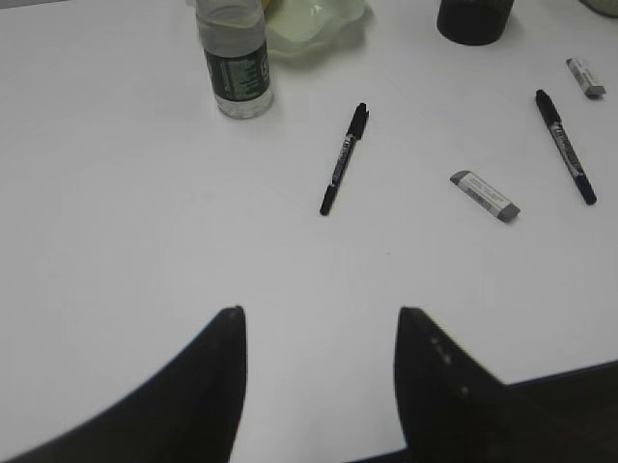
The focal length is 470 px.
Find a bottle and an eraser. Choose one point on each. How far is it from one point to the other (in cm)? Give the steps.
Bottle: pixel (237, 67), depth: about 43.4 cm
Eraser: pixel (485, 194), depth: about 41.8 cm
Difference in the image plane: about 24.9 cm
Depth difference = 43.4 - 41.8 = 1.6 cm
Total distance = sqrt(difference in the image plane^2 + depth difference^2) = sqrt(24.9^2 + 1.6^2) = 25.0 cm
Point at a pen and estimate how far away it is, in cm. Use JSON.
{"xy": [344, 157], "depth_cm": 44.7}
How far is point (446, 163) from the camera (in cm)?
45.1
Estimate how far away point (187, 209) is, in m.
0.43
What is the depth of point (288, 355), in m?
0.35
